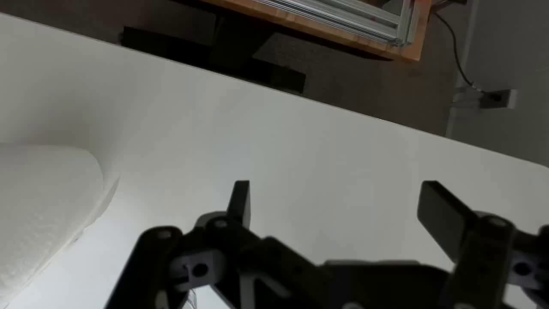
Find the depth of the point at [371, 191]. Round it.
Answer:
The point at [371, 191] sits about 50cm away.
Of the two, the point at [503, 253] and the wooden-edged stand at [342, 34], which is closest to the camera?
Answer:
That would be the point at [503, 253].
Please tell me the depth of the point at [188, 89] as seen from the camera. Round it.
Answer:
Depth: 42cm.
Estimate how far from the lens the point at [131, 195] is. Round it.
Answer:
41cm or so.
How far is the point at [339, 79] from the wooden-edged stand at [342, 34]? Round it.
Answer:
Just about 90cm.
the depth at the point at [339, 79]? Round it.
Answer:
Depth: 133cm.
